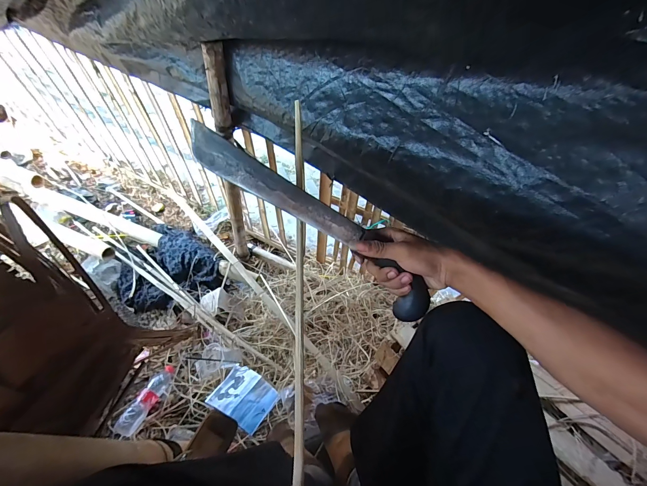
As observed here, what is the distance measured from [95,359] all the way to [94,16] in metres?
0.796

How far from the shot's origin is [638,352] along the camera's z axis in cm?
26.3

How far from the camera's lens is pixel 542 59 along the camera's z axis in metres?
0.413

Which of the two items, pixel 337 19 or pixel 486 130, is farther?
pixel 486 130

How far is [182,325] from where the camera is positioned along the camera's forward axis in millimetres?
1199

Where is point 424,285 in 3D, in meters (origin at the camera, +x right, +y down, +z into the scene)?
(0.131, 0.055, 0.396)

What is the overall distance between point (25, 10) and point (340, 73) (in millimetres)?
918

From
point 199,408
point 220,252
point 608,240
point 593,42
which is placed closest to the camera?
point 593,42

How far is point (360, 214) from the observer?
3.474ft

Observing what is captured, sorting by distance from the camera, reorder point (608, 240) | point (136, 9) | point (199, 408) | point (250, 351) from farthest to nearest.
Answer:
point (250, 351) > point (199, 408) > point (136, 9) > point (608, 240)

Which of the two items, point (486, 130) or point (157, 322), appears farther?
point (157, 322)

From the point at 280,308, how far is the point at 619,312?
944 millimetres

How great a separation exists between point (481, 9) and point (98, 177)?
75.17 inches

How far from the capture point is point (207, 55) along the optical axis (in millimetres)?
733

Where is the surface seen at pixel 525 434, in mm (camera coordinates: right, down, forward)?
(203, 192, 306)

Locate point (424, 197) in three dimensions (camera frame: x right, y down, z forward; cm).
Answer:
(20.3, -9.1, 60.9)

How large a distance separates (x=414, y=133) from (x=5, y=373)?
656mm

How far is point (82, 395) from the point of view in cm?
37.9

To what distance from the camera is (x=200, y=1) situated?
19.39 inches

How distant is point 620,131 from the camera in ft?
1.326

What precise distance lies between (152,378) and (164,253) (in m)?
0.490

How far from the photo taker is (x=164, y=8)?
547mm

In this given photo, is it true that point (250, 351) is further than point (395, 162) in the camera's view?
Yes
